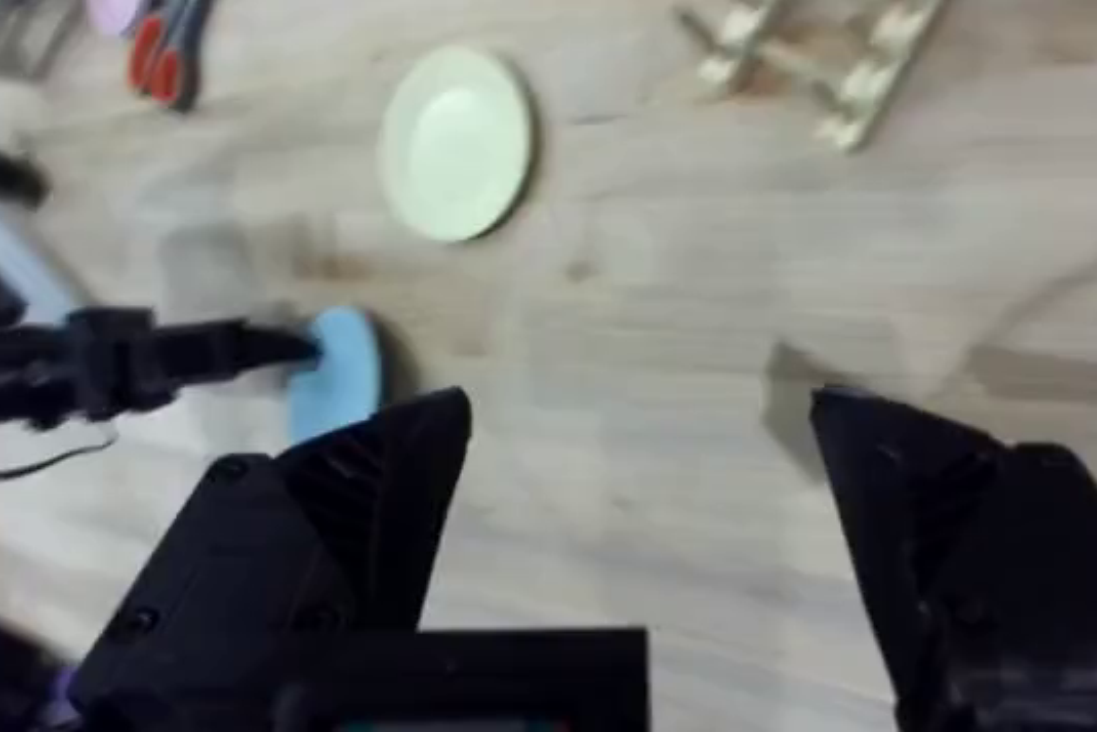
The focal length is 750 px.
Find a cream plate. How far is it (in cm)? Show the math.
Location: (456, 126)
Edges: (456, 48), (456, 240)
Size in pixels = 240 − 48 = 192 px
Real size ≈ 11.5 cm
Depth = focal length × real size / size in pixels = 750 × 11.5 / 192 = 44.9 cm
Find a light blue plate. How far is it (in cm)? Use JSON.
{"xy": [333, 392], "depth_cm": 50.1}
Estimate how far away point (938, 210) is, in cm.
32.9
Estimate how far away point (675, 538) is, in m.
0.395
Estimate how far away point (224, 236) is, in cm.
57.0
